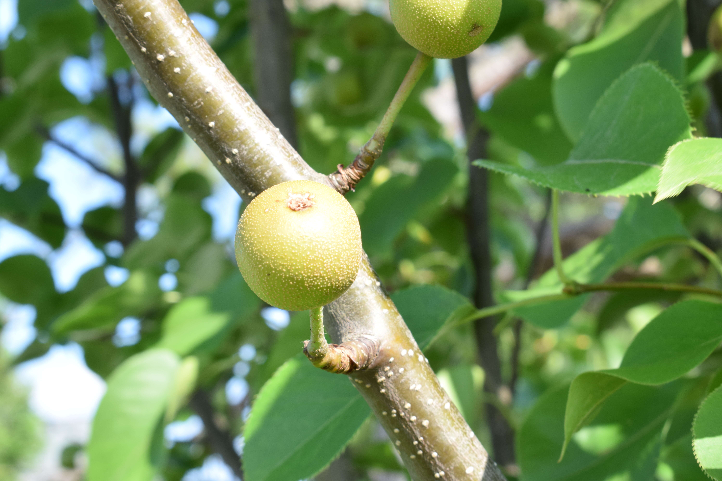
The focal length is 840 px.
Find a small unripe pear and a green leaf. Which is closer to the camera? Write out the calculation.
Small unripe pear: pixel (299, 245), depth ≈ 16.5 cm
Green leaf: pixel (619, 140), depth ≈ 23.3 cm
Compare the depths: 16.5 < 23.3
Closer to the camera: small unripe pear
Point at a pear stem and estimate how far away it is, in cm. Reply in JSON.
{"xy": [380, 133], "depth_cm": 19.7}
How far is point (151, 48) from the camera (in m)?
0.20
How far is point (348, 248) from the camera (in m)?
0.17
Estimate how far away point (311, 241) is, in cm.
16.5
